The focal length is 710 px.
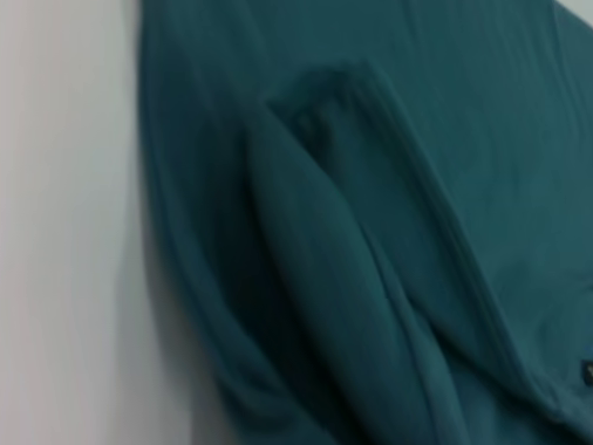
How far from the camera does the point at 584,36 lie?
57.9 cm

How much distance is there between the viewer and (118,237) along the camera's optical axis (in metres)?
0.23

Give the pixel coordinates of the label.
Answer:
[591,371]

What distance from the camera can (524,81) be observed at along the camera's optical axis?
477 mm

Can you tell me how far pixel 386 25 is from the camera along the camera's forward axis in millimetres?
393

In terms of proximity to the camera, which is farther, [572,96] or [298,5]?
[572,96]

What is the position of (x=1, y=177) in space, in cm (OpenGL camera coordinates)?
(-8.6, 1.3, -21.2)

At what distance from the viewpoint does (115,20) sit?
0.26 metres

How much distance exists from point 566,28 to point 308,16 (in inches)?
11.86

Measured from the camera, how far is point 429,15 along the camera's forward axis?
0.43 m

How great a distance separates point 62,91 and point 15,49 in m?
0.02

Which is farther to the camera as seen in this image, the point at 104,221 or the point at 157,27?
the point at 157,27

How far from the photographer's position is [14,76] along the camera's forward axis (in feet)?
0.74

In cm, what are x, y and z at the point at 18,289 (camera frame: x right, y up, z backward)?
(-7.9, -1.9, -20.7)

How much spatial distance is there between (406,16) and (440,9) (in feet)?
0.13

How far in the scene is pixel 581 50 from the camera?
563mm

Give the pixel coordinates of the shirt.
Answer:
(442, 158)

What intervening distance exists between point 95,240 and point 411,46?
0.24m

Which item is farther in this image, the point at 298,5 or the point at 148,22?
the point at 298,5
